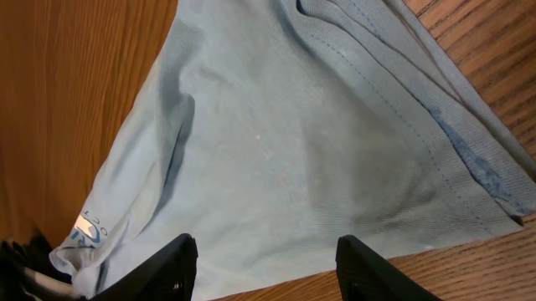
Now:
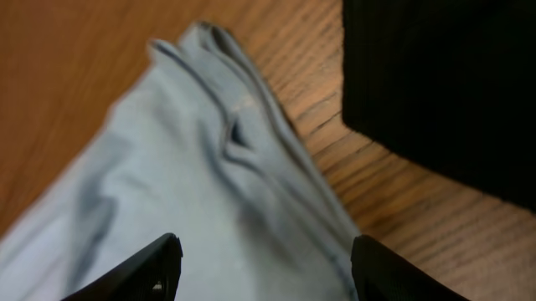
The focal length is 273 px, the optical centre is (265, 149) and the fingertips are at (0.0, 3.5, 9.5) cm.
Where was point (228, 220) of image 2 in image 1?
[306, 89]
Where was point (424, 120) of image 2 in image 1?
out of view
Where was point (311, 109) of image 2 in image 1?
out of view
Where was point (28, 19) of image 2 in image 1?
out of view
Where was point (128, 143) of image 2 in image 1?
[198, 31]
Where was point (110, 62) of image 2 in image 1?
out of view
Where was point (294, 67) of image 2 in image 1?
out of view
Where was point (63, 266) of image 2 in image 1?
[158, 167]
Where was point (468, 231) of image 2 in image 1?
out of view
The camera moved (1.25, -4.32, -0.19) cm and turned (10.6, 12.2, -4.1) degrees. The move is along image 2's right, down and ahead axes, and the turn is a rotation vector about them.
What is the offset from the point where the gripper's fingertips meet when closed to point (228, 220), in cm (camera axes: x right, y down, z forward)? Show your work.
Match in image 1: (306, 89)
Lens distortion: small
With the camera's turn undone = (306, 89) rotated by (-10.6, -12.2, 4.1) degrees = (249, 142)
Shift in y = 142 − 220 = -78 px
Pixels from centre = 142 − 149 = -7 px
Depth = (focal length × move down − pixels from centre × move ahead) / shift = (273 × (-4.32) − (-7) × (-0.19)) / (-78) = (-1179.36 − 1.33) / (-78) = -1180.69 / (-78) = 15.1 cm
Right of the camera = (x − centre x) × depth / focal length = (228 − 265) × 15.1 / 273 = -2.0 cm
Down from the camera = (y − centre y) × depth / focal length = (220 − 149) × 15.1 / 273 = 3.9 cm
Offset = (right, down, depth) − fingertips = (-2.0, 3.9, 15.1) − (0.0, 3.5, 9.5) = (-2.0, 0.4, 5.6) cm
Between the fingers? no
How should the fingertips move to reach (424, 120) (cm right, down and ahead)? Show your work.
Match in image 1: out of view, so can't triangulate
Depth ≈ 10.3 cm
Right of the camera = (x − centre x) × depth / focal length = (424 − 265) × 10.3 / 273 = 6.0 cm
Down from the camera = (y − centre y) × depth / focal length = (120 − 149) × 10.3 / 273 = -1.1 cm
Offset = (right, down, depth) − fingertips = (6.0, -1.1, 10.3) − (0.0, 3.5, 9.5) = (6.0, -4.6, 0.8) cm
Between the fingers? no
